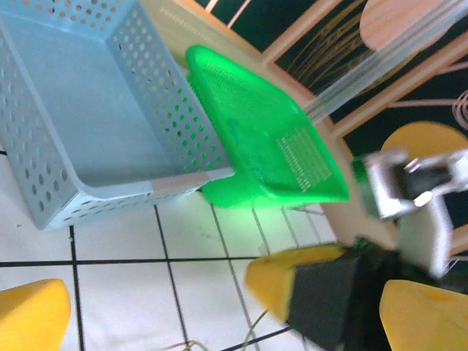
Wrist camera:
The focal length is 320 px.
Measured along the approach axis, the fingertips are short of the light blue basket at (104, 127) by 11.4 in.
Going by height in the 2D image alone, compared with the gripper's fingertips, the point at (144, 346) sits lower.
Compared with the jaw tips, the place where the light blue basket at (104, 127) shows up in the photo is higher.
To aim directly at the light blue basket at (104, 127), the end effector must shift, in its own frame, down.
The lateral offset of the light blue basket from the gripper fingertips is 5.4 in left.
